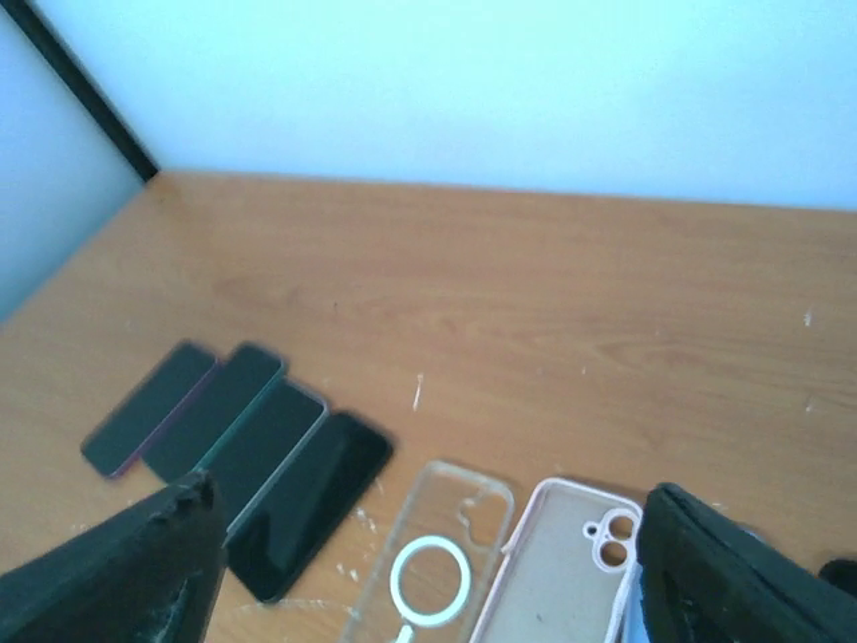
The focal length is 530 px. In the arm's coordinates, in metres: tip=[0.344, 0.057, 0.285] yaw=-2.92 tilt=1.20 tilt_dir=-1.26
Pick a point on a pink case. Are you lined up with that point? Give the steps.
Pink case: at (563, 563)
Spot straight below the gripper: below the picture
Gap right in the picture ≈ 0.016 m
Gap up in the picture ≈ 0.061 m
Picture right, in the arm's axes = (cos(yaw), sin(yaw)) = (cos(-2.92), sin(-2.92)) = (-0.976, -0.220)
Picture up, in the arm's axes = (-sin(yaw), cos(yaw)) = (0.220, -0.976)
Move = gap right × picture right + gap up × picture up = 0.016 × (-0.976, -0.220) + 0.061 × (0.220, -0.976) = (-0.002, -0.063) m
Target = tip + move = (0.344, 0.057) + (-0.002, -0.063) = (0.342, -0.006) m
Length of the move = √((-0.002)² + (-0.063)²) = 0.063 m
Lined up (within 0.02 m)? 0.063 ≥ 0.02, so no
